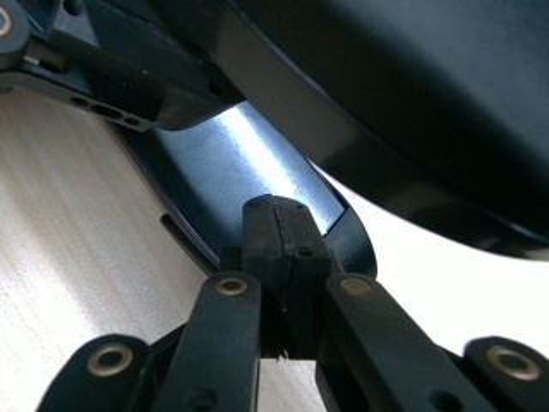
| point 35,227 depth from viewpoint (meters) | 0.110 |
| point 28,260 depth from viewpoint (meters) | 0.107 |
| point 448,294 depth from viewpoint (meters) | 0.141 |
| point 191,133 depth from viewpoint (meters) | 0.130 |
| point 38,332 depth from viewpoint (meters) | 0.103 |
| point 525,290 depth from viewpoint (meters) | 0.150 |
